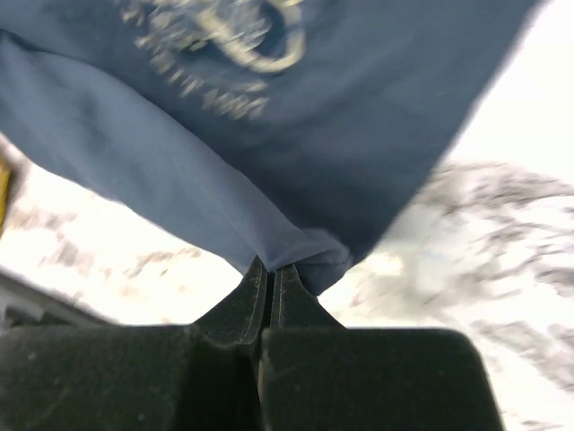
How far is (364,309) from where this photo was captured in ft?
0.86

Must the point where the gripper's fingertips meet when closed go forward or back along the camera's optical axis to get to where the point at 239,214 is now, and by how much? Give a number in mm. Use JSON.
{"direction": "forward", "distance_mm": 41}

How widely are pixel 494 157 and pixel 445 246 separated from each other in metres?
0.06

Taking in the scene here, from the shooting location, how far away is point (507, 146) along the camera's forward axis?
0.669 ft

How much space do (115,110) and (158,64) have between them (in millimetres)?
74

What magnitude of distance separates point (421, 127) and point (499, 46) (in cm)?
5.9

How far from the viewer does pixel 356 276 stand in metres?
0.26

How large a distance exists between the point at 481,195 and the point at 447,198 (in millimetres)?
19

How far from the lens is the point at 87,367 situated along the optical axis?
0.03 m

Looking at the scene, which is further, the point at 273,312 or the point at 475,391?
the point at 273,312

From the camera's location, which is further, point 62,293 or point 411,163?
point 62,293

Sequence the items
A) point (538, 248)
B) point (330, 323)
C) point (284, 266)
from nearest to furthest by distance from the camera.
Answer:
point (330, 323) → point (284, 266) → point (538, 248)

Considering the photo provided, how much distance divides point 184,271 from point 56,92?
0.602ft

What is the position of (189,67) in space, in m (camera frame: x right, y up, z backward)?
(-0.082, 0.123, -0.288)

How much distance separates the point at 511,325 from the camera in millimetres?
216

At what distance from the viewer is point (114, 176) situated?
0.814 feet

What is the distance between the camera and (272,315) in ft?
0.28

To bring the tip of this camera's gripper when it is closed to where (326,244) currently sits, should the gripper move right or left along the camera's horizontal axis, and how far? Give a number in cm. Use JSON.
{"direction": "right", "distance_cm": 2.3}

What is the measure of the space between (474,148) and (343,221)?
94mm

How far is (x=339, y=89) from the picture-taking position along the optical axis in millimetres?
238

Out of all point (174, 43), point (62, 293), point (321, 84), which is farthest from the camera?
point (62, 293)

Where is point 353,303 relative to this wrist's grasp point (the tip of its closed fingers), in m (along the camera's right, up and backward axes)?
(0.054, -0.045, -0.115)

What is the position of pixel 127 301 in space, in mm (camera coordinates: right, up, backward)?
(-183, -95, -395)

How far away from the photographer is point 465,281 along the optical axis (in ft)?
0.74

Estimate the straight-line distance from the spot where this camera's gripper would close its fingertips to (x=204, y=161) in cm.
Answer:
9.2

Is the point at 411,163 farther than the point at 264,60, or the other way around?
the point at 264,60

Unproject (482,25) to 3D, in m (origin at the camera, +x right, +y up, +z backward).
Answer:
(0.110, 0.109, -0.198)
